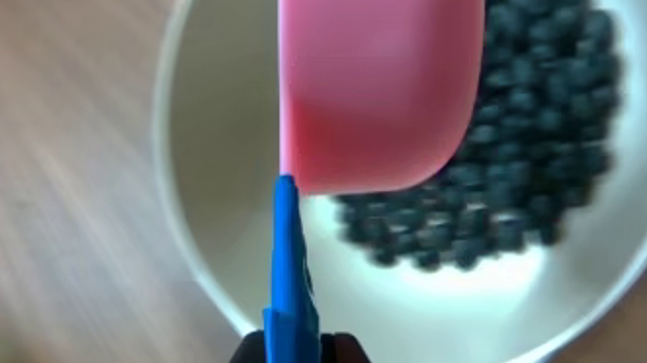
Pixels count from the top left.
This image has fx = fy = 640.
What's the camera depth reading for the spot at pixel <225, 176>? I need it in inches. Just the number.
9.5
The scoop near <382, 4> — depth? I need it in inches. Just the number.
4.0
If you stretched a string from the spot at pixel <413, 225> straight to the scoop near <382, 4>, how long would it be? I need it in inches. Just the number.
5.6
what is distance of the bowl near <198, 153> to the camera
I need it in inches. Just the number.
9.2
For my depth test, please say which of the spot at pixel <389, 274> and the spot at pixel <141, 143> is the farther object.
spot at pixel <141, 143>
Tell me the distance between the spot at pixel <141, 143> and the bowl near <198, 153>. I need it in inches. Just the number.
6.3
